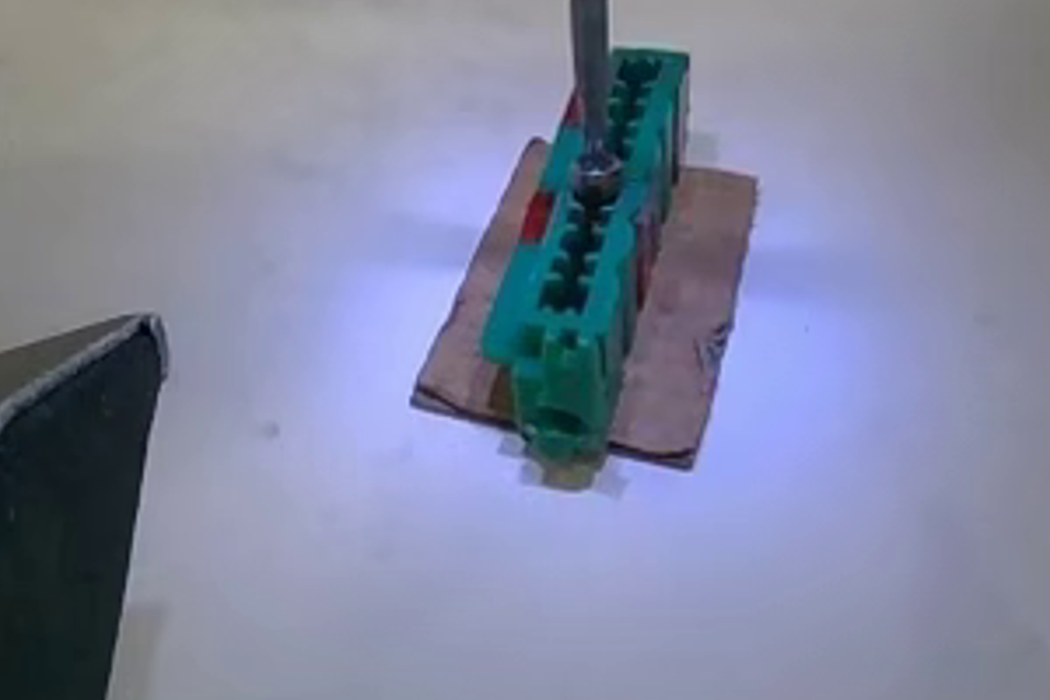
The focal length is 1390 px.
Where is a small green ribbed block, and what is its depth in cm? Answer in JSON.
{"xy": [568, 306], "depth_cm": 12.7}
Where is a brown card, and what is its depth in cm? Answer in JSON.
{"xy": [670, 386], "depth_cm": 12.9}
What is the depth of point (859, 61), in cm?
16.6
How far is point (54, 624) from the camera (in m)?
0.079
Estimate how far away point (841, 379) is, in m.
0.130
